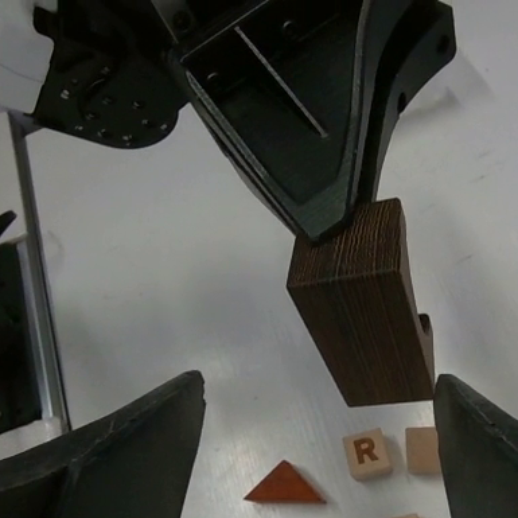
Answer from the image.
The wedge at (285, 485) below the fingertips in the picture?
Yes
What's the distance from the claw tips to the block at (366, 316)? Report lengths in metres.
0.026 m
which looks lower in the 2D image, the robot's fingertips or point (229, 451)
Point (229, 451)
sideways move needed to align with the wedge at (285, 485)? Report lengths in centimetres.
Left by 3.3 cm
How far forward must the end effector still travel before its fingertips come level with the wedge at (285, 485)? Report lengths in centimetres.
7.5 cm
